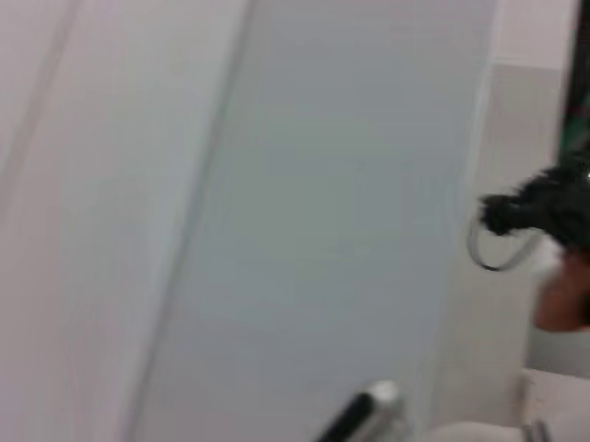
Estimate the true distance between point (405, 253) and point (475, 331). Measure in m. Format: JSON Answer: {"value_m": 0.964}
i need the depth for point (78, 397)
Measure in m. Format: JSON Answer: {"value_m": 0.623}
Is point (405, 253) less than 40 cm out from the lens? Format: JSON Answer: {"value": false}
